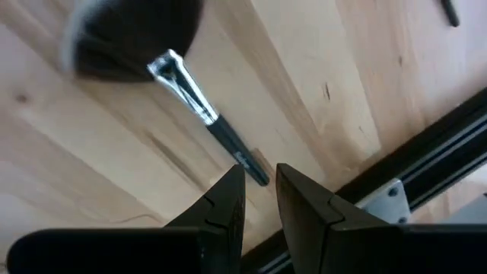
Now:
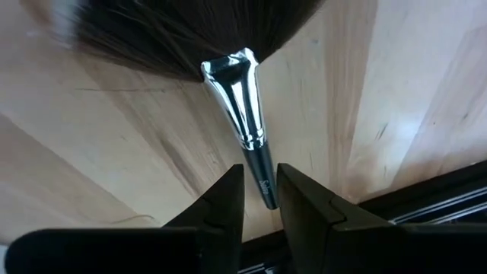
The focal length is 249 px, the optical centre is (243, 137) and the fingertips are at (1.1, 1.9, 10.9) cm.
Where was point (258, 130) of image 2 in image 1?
[206, 106]
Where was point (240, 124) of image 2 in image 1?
[192, 104]
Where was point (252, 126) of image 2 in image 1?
[200, 104]
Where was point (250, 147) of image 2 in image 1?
[208, 122]
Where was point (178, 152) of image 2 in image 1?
[166, 146]
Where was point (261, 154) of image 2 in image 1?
[222, 127]
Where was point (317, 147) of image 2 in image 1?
[277, 119]
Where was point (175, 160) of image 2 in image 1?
[167, 153]
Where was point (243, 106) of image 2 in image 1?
[187, 90]
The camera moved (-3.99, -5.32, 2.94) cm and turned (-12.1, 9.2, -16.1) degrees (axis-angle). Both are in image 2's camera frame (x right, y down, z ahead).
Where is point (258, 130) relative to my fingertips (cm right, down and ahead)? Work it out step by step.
Match in image 1: (206, 106)
Lens distortion: small
With the camera's turn undone = (206, 106) rotated by (12.1, -9.2, 16.1) degrees = (180, 33)
Shift in y = 33 - 130 = -97 px
Pixels from centre = 33 - 137 = -104 px
Depth = (focal length · move down - pixels from centre · move ahead) / shift = (249 · (-5.32) - (-104) · 2.94) / (-97) = (-1324.68 - (-305.76)) / (-97) = -1018.92 / (-97) = 10.5 cm
Right of the camera = (x - centre x) · depth / focal length = (258 - 243) · 10.5 / 249 = 0.6 cm
Down from the camera = (y - centre y) · depth / focal length = (130 - 137) · 10.5 / 249 = -0.3 cm
Offset = (right, down, depth) - fingertips = (0.6, -0.3, 10.5) - (1.1, 1.9, 10.9) = (-0.5, -2.2, -0.4) cm
Between the fingers? no
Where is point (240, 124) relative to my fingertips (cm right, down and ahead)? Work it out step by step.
Match in image 1: (192, 104)
Lens distortion: small
With the camera's turn undone = (192, 104) rotated by (12.1, -9.2, 16.1) degrees = (165, 25)
Shift in y = 25 - 124 = -99 px
Pixels from centre = 25 - 137 = -112 px
Depth = (focal length · move down - pixels from centre · move ahead) / shift = (249 · (-5.32) - (-112) · 2.94) / (-99) = (-1324.68 - (-329.28)) / (-99) = -995.4 / (-99) = 10.1 cm
Right of the camera = (x - centre x) · depth / focal length = (240 - 243) · 10.1 / 249 = -0.1 cm
Down from the camera = (y - centre y) · depth / focal length = (124 - 137) · 10.1 / 249 = -0.5 cm
Offset = (right, down, depth) - fingertips = (-0.1, -0.5, 10.1) - (1.1, 1.9, 10.9) = (-1.2, -2.4, -0.8) cm
Between the fingers? no
